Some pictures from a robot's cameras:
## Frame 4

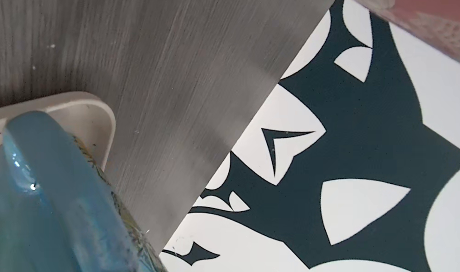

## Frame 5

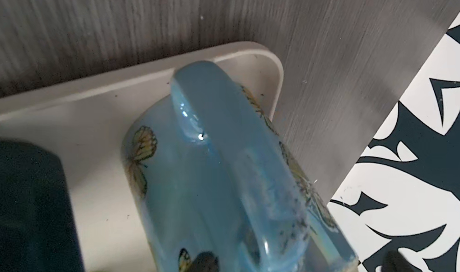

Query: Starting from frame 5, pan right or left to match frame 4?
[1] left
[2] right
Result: 2
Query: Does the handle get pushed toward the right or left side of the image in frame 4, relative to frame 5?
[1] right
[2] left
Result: 2
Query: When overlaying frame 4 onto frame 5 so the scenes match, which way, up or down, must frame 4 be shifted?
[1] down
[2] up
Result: 2
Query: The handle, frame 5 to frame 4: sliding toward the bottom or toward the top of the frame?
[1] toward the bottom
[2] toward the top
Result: 1
